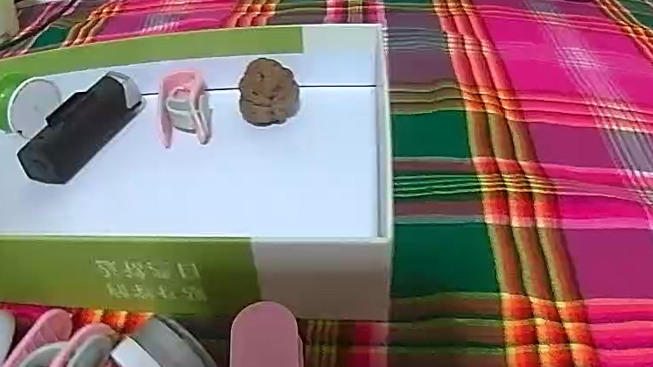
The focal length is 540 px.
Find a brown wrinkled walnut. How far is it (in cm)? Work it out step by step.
Position in the image: (266, 85)
Opposite edges: (240, 91), (298, 91)
Apparent size = 298 − 240 = 58 px
True size ≈ 2.6 cm
Distance = focal length × true size ÷ apparent size = 540 × 2.6 ÷ 58 = 24.2 cm
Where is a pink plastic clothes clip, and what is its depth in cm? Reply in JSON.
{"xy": [184, 104], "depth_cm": 23.4}
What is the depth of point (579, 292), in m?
0.167
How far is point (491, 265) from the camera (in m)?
0.177
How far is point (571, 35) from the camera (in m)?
0.313
